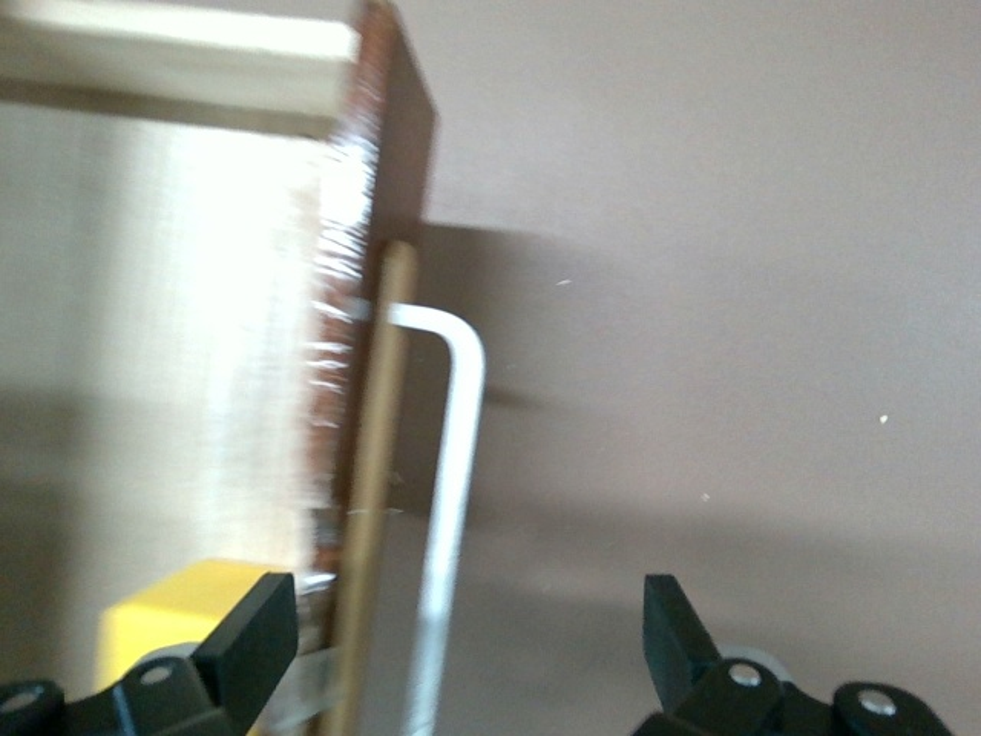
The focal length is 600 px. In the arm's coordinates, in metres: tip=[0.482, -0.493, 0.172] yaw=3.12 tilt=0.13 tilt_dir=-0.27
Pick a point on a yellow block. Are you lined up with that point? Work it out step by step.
Yellow block: pixel (178, 638)
Spot straight below the gripper: (518, 464)
Offset right in the picture ≈ -0.094 m
Offset up in the picture ≈ -0.022 m
Picture right, in the arm's axes = (cos(yaw), sin(yaw)) = (cos(3.12), sin(3.12)) = (-1.000, 0.022)
Picture up, in the arm's axes = (-sin(yaw), cos(yaw)) = (-0.022, -1.000)
Move = offset right · picture right + offset up · picture up = -0.094 · (-1.000, 0.022) + (-0.022) · (-0.022, -1.000) = (0.094, 0.020) m
New position = tip + move = (0.482, -0.493) + (0.094, 0.020) = (0.576, -0.473) m
Distance to move = √(0.094² + 0.020²) = 0.096 m
Lined up (within 0.02 m)? 0.096 ≥ 0.02, so no
